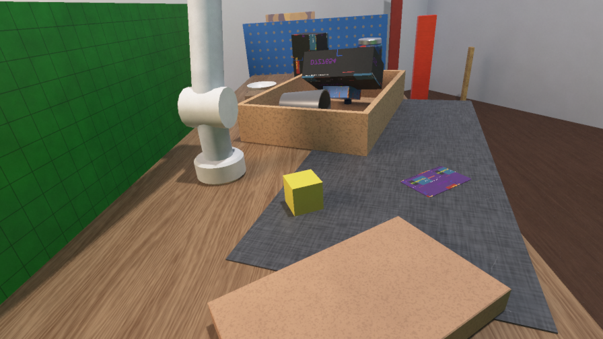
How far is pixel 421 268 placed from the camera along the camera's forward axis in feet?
0.921

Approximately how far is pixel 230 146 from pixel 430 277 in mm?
343

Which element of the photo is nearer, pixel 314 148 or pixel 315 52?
pixel 314 148

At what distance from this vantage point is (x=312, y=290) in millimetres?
266

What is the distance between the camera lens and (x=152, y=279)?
326 mm

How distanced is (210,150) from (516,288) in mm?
406

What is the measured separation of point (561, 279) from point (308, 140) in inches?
51.97

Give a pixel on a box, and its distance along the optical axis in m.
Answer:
(344,68), 0.697 m

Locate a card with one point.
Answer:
[435, 181]

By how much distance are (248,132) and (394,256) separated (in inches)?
16.53

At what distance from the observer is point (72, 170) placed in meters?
0.650

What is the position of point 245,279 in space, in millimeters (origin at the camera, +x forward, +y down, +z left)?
(318, 109, 55)

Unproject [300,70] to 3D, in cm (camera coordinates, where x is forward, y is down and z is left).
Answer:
(98.8, -30.5, 0.3)

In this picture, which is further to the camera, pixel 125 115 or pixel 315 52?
pixel 125 115

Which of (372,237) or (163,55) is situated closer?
(372,237)

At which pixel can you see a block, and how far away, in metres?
(303,192), 0.395 metres

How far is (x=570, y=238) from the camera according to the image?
147.8cm

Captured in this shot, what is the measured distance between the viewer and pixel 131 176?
84.1cm

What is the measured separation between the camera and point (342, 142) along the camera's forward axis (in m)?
0.559

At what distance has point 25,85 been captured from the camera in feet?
1.822
